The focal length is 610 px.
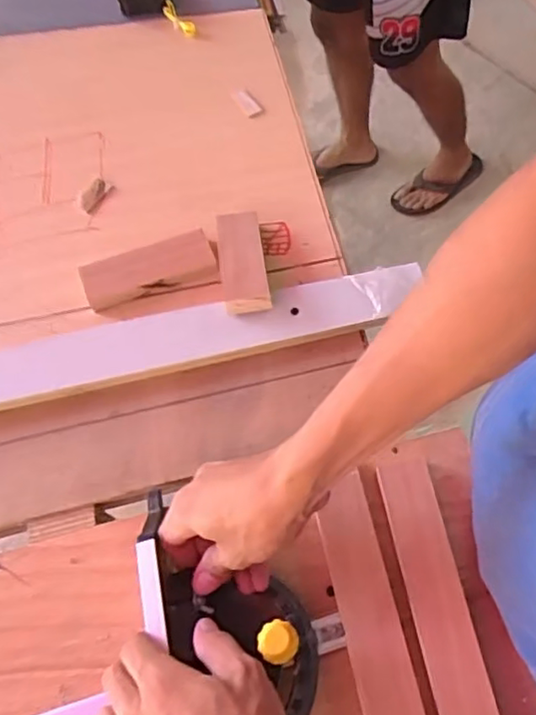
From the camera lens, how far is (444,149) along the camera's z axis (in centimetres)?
144.9

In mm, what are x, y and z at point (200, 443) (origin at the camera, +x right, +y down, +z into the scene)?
(-54, 74, 562)

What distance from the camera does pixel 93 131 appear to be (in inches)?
28.50

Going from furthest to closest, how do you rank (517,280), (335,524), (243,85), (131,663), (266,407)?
(243,85)
(266,407)
(335,524)
(131,663)
(517,280)

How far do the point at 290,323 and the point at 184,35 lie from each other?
441mm

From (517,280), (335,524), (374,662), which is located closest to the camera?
(517,280)

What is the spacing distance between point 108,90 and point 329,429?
0.564 metres

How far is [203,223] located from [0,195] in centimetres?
21.5

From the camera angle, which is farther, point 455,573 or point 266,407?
point 266,407

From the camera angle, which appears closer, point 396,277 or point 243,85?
point 396,277

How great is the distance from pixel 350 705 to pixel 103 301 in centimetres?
40.7

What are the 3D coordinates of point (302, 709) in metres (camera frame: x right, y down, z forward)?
(0.028, 0.243, 0.443)

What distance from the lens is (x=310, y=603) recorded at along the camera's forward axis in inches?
19.77

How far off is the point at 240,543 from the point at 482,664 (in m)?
0.220

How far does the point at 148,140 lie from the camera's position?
710 mm

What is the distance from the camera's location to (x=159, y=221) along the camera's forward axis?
65.7 centimetres

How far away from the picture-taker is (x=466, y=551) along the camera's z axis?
1.640 feet

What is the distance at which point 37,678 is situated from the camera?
0.504 meters

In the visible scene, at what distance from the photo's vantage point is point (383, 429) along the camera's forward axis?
372mm

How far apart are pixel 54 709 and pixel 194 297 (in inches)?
13.68

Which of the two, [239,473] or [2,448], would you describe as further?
[2,448]

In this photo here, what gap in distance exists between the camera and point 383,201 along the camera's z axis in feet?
5.423

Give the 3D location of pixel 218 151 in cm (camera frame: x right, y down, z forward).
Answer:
(-5.1, -23.3, 69.7)
